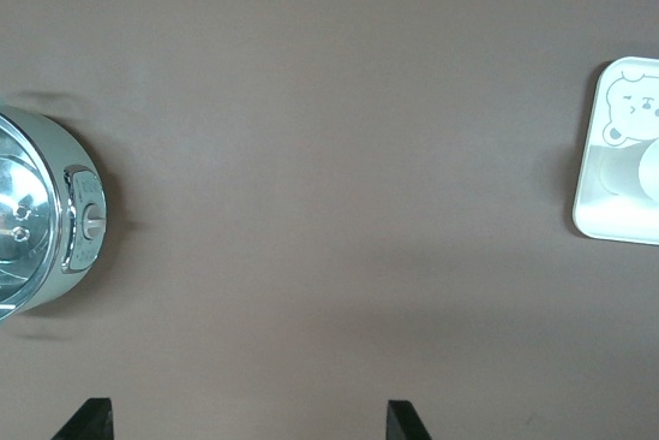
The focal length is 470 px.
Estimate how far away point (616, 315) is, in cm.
60.6
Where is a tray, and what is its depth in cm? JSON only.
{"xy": [599, 214], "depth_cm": 58.0}
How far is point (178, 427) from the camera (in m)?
0.64
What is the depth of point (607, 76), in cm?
56.3
